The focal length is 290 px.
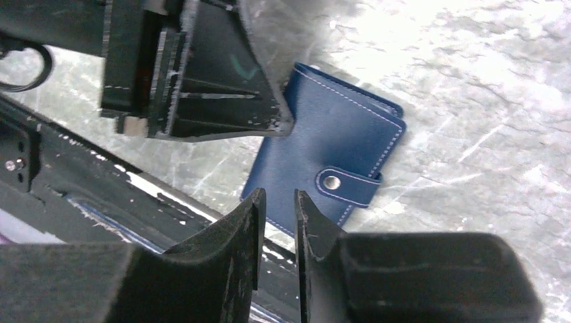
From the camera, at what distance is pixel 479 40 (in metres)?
0.159

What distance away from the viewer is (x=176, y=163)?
9.50 inches

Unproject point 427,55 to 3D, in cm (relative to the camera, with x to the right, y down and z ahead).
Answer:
(7.9, -6.1, 16.8)

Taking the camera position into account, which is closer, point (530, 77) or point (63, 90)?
point (530, 77)

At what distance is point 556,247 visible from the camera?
0.583 feet

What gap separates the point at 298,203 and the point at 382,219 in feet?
0.354

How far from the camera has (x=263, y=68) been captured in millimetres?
144

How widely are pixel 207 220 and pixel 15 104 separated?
22.1 cm

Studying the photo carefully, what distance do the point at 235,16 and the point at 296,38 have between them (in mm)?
71

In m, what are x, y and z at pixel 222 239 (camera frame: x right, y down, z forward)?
(-0.020, 0.023, 0.083)

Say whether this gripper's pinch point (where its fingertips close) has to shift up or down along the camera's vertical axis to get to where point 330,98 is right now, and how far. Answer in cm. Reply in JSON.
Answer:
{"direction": "up", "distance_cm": 5.5}

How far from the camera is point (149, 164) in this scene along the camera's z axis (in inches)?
9.83

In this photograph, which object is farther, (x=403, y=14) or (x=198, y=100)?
(x=403, y=14)

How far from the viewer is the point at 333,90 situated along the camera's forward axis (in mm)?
170

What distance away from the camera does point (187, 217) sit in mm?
253

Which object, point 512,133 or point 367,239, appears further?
point 512,133

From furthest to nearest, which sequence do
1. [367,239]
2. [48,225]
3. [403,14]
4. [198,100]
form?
[48,225]
[403,14]
[198,100]
[367,239]

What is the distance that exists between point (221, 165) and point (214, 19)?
0.126 metres

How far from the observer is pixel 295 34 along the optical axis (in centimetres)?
18.5

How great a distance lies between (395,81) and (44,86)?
0.296 meters

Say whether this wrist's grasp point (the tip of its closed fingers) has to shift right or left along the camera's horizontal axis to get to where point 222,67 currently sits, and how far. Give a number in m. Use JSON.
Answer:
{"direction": "left", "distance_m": 0.027}

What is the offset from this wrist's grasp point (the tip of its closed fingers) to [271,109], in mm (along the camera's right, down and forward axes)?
(-5, -47, 16)

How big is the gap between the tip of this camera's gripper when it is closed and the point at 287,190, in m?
0.050

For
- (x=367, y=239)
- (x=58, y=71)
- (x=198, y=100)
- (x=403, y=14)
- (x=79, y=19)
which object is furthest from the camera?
(x=58, y=71)

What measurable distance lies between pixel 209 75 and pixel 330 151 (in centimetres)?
8.4

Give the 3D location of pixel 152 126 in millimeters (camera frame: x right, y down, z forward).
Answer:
(-59, -14, 123)

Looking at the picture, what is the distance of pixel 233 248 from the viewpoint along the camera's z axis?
0.076 metres
